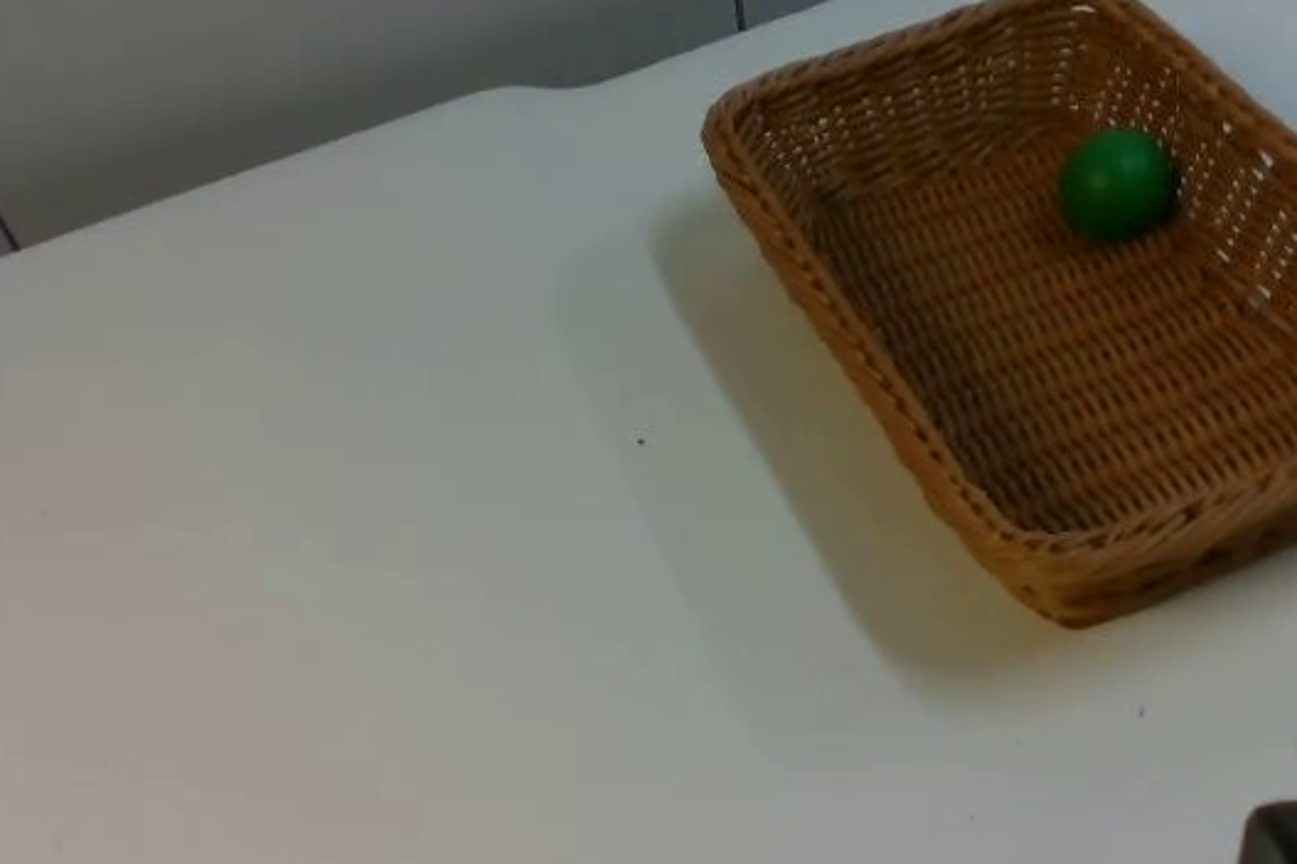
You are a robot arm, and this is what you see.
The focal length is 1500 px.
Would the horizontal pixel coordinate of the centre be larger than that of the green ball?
no
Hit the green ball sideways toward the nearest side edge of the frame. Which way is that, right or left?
right
